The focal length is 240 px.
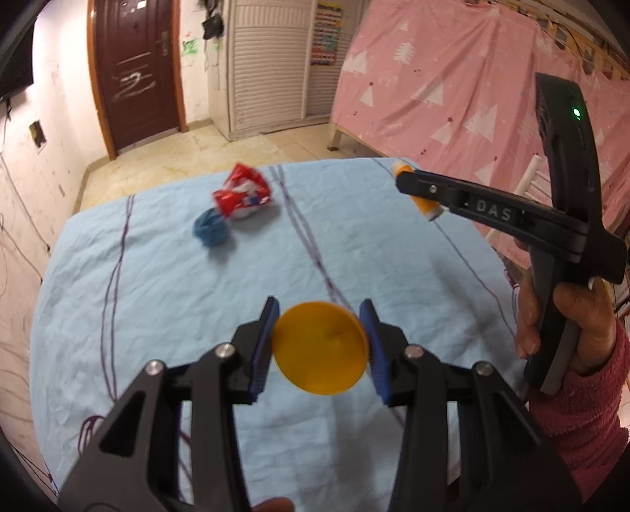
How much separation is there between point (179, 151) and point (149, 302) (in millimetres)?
2126

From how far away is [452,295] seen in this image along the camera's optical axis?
0.213m

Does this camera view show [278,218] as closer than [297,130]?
Yes

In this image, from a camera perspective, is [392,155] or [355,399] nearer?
[355,399]

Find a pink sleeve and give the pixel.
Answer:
(582, 394)

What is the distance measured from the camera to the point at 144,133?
5.809 ft

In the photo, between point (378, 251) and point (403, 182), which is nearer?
point (403, 182)

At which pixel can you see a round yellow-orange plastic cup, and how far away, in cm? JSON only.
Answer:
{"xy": [321, 348], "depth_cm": 9.8}

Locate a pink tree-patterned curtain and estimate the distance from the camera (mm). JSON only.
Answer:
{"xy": [452, 86], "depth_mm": 991}

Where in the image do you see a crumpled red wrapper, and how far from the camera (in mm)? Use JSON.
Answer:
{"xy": [244, 193], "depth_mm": 231}

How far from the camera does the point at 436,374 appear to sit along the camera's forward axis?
0.203ft

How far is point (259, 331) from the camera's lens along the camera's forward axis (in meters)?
0.088

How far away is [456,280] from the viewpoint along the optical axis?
0.746ft

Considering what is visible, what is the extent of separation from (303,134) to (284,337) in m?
2.288

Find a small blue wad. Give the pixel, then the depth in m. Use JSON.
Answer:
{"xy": [210, 232], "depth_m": 0.201}

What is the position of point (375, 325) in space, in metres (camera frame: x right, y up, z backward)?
(0.023, -0.031, -0.093)

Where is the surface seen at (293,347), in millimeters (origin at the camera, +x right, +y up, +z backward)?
(-11, -42, -97)

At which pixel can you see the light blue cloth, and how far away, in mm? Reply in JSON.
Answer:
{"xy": [157, 299], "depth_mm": 174}

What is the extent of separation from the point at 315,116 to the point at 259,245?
95.66 inches

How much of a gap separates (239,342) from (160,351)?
0.393 feet

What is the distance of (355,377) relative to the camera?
0.305ft

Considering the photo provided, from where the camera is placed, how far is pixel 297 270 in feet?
0.702

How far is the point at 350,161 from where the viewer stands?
35.3 cm
